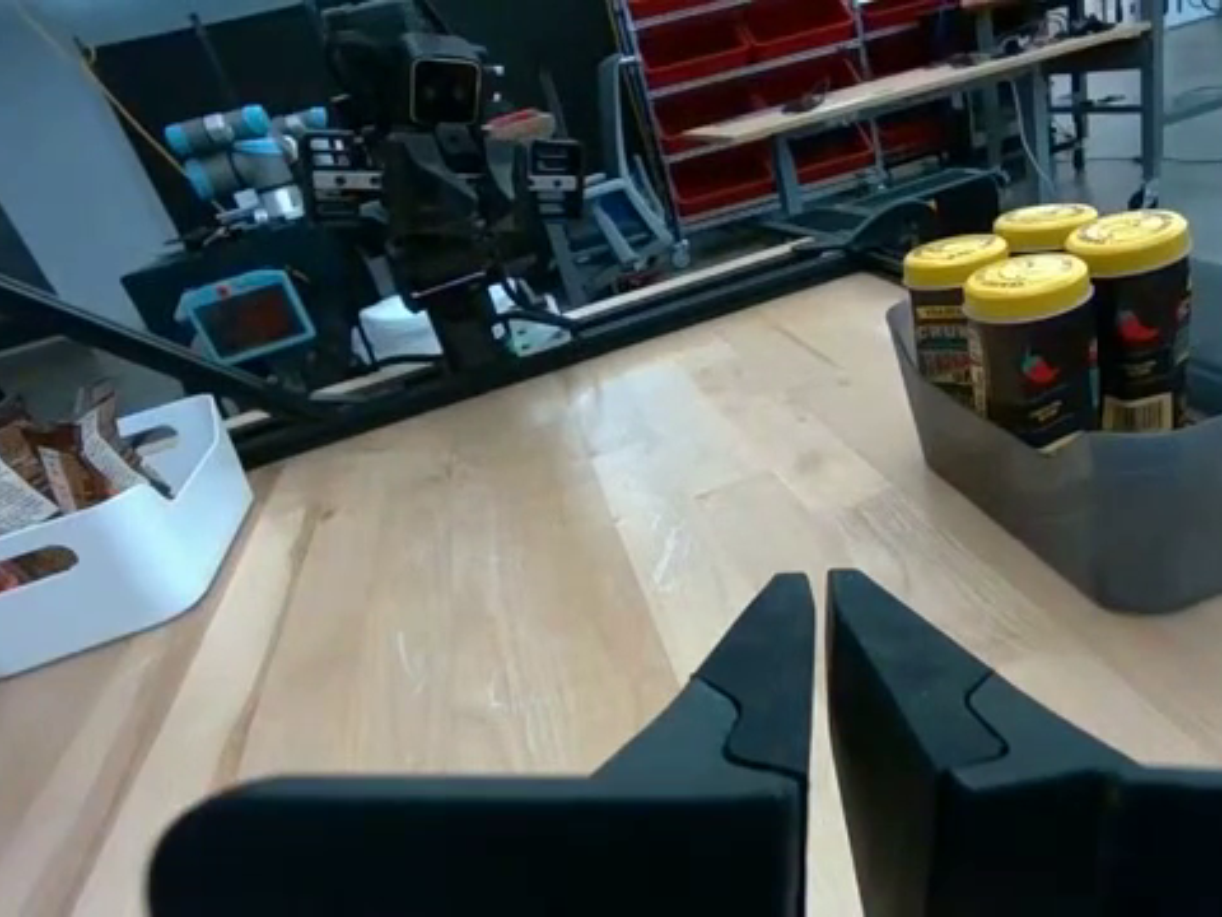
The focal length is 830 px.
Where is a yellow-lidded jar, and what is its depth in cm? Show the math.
Location: (938, 266)
Edge pixels: (927, 378), (959, 237)
Size in pixels = sqrt((959 - 927)**2 + (378 - 237)**2) = 145 px
True size ~ 6.8 cm
Distance from the camera = focal length * true size / size in pixels = 830 * 6.8 / 145 = 38.9 cm
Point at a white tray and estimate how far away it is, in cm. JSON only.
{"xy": [151, 543], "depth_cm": 47.5}
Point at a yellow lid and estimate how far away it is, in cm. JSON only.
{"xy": [1129, 243], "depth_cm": 33.5}
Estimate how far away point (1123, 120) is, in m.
4.12
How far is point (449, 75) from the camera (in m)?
0.53
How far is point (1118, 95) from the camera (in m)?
3.82
